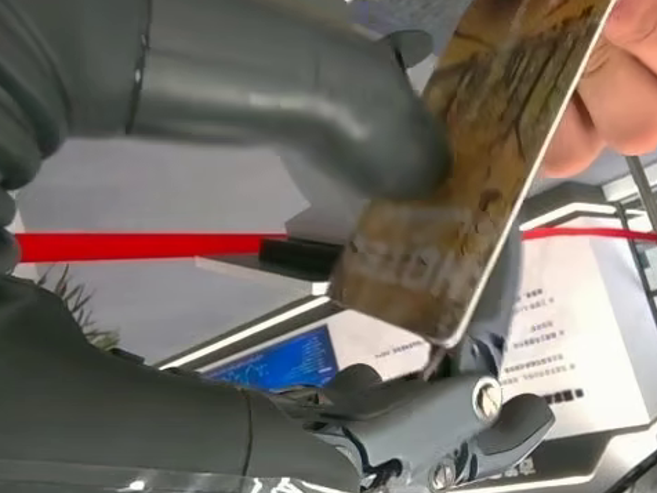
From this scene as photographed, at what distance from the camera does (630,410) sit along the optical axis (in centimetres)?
387.7

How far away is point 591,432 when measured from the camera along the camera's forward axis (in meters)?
4.031

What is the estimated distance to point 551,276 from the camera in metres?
4.459

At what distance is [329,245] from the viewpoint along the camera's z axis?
0.985m

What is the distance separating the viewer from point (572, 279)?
4335 mm

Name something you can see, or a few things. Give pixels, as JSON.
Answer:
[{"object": "gold-brown ID card", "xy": [487, 142]}]

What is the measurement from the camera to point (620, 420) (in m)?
3.905

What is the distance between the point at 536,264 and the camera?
14.991 ft

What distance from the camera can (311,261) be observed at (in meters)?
0.921
